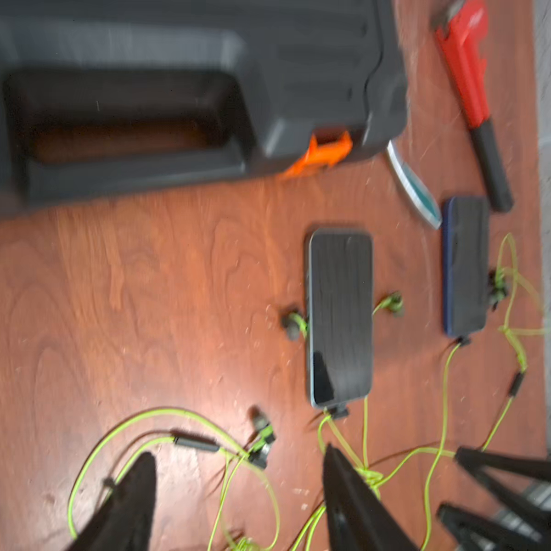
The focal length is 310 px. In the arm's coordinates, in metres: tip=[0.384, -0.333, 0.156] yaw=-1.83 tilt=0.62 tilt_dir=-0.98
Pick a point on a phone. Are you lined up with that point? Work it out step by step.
Phone: pixel (340, 247)
Where the gripper would land if lowered straight down: (160, 356)
Gap right in the image ≈ 0.155 m
Gap up in the image ≈ 0.077 m
Image right, in the arm's axes = (cos(yaw), sin(yaw)) = (cos(-1.83), sin(-1.83)) = (-0.256, -0.967)
Image up, in the arm's axes = (-sin(yaw), cos(yaw)) = (0.967, -0.256)
Move = gap right · image right + gap up · image up = 0.155 · (-0.256, -0.967) + 0.077 · (0.967, -0.256) = (0.035, -0.170) m
New position = tip + move = (0.384, -0.333) + (0.035, -0.170) = (0.419, -0.503) m
Distance to move = √(0.035² + (-0.170)²) = 0.174 m
Lined up (within 0.02 m)? 0.174 ≥ 0.02, so no
